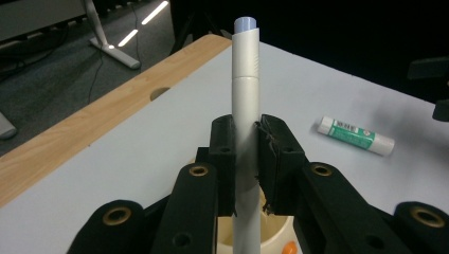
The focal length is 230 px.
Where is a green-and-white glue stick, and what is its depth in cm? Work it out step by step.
Position in the image: (339, 129)
Edge pixels: (353, 144), (359, 128)
Size in pixels = √((359 - 353)² + (144 - 128)²) = 17 px
Physical size ≈ 2.3 cm
Distance = focal length · physical size / size in pixels = 230 · 2.3 / 17 = 31.1 cm
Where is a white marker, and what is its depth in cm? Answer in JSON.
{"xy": [245, 37], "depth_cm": 9.6}
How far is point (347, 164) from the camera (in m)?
0.309
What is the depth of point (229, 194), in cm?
7.9
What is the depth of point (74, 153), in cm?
32.6
